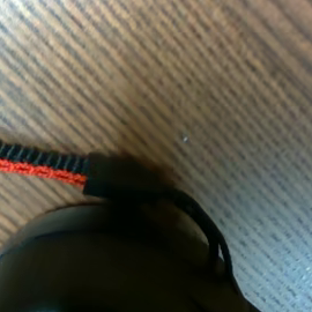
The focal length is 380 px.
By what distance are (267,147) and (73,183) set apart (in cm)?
4.5

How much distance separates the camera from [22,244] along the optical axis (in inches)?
2.94

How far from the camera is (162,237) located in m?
0.083

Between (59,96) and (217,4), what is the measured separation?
0.037 m

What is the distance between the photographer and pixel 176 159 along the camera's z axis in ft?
0.286

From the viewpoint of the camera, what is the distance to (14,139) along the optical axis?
0.264 feet

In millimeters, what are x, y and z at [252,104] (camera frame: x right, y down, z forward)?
(20, -11, 86)

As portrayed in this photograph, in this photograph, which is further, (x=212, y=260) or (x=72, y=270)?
(x=212, y=260)

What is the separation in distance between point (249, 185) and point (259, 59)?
0.029 m

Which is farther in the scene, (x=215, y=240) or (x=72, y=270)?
(x=215, y=240)

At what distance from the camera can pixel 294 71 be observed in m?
0.085

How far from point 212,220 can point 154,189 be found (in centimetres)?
1.8

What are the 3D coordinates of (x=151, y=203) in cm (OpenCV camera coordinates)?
(-0.1, 1.1, 8.8)

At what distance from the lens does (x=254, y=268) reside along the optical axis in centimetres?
10.0

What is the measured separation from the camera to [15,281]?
65mm

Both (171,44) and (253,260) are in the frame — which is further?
(253,260)

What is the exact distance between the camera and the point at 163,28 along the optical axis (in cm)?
7.8

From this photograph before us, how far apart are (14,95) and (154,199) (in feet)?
0.127

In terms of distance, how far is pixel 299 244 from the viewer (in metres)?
0.100

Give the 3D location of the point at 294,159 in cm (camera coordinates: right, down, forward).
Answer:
(3.1, 0.1, 9.2)
